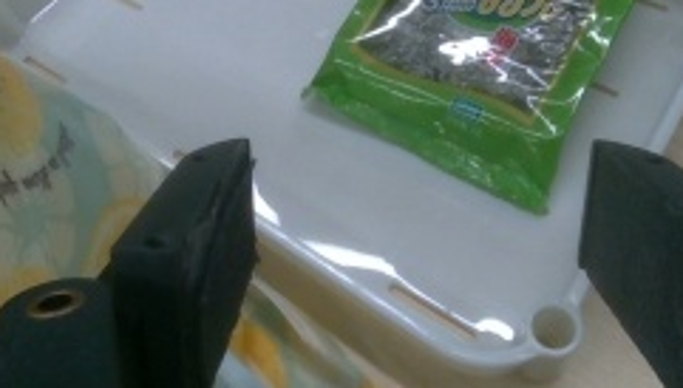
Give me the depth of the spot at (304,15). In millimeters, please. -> About 304 millimeters
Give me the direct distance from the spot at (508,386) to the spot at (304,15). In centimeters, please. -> About 19.5 centimeters
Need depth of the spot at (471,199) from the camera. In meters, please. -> About 0.243 meters
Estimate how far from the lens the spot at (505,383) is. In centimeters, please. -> About 21.2 centimeters
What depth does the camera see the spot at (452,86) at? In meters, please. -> About 0.245 meters
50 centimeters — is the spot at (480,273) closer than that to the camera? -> Yes
